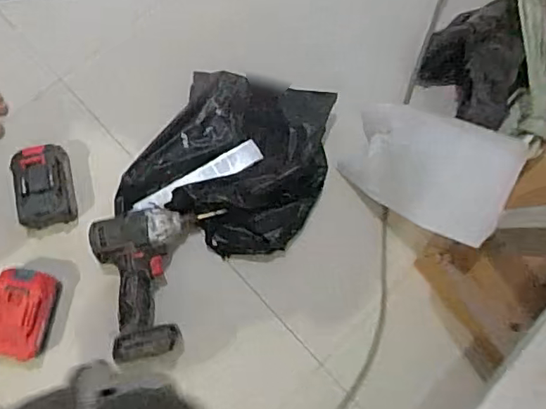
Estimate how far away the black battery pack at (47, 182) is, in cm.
81.4
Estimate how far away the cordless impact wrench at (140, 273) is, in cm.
77.2
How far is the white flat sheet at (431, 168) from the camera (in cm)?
78.5
